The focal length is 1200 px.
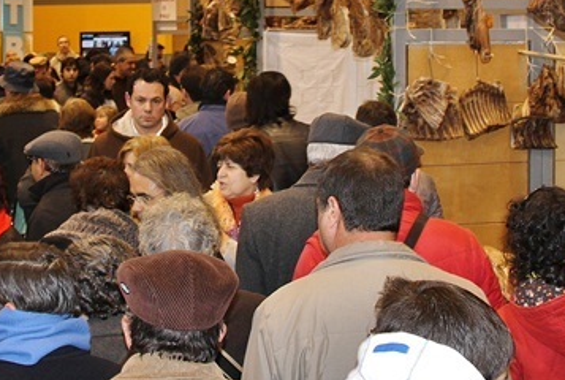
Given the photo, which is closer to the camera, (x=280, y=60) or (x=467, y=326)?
(x=467, y=326)

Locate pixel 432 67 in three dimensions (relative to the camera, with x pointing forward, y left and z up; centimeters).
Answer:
(669, -83, 68)

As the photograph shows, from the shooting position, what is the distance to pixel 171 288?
225 centimetres

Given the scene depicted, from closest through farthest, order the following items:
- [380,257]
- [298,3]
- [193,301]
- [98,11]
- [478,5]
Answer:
[193,301] → [380,257] → [478,5] → [298,3] → [98,11]

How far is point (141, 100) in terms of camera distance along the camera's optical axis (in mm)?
6144

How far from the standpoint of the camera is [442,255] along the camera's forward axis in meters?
3.66

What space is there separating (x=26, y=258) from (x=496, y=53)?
467 cm

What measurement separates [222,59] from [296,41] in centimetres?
275

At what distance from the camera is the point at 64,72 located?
12065 millimetres

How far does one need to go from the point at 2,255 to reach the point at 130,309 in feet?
1.83

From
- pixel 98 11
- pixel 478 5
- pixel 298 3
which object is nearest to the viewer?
pixel 478 5

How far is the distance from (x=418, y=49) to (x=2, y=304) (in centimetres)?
442

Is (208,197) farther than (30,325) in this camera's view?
Yes

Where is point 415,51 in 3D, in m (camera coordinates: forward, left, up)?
(6.64, -0.73, 0.77)

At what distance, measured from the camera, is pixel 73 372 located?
8.19 feet

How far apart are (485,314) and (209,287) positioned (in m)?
0.52

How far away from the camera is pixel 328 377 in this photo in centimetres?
302

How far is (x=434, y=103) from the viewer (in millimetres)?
6380

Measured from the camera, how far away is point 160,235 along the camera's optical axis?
10.5 feet

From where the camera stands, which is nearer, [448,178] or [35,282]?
[35,282]

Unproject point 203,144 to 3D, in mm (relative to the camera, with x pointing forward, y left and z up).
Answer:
(6840, 454, 258)

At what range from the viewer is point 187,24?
13.5 meters

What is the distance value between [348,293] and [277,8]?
691cm
